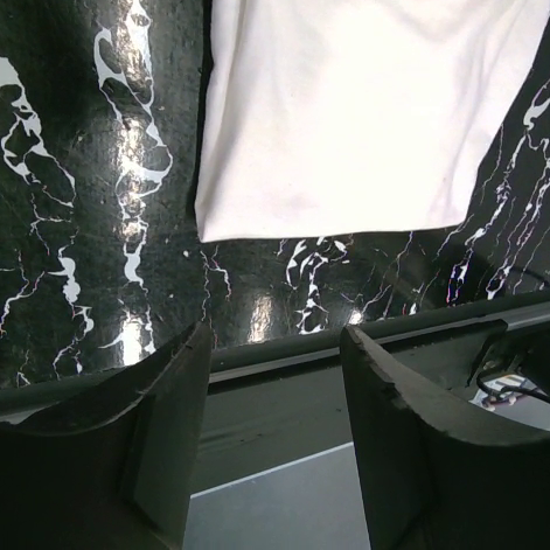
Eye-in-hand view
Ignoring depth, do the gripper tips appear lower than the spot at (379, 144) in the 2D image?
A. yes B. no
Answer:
A
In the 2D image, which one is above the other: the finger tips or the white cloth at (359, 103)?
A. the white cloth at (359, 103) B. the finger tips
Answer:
A
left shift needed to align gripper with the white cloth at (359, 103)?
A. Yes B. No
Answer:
B
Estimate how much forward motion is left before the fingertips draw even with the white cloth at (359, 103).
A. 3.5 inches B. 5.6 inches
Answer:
B
